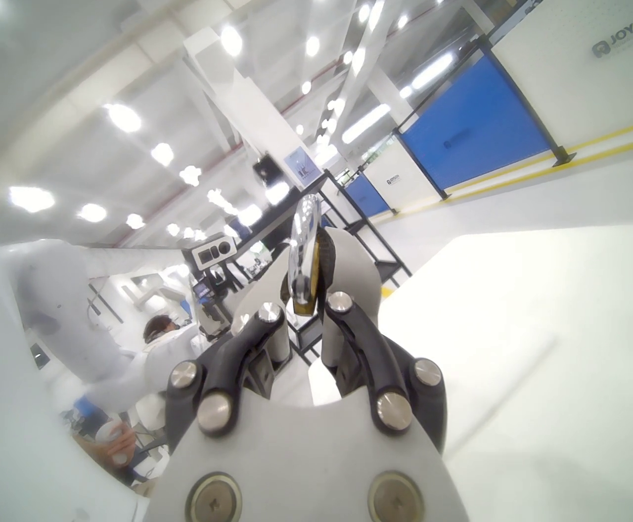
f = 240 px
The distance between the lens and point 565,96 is 148.8 cm.
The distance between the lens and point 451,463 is 24.8 cm.
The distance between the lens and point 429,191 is 330.1 cm.
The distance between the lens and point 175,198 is 498.7 cm.
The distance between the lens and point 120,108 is 277.2 cm.
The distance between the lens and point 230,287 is 31.3 cm.
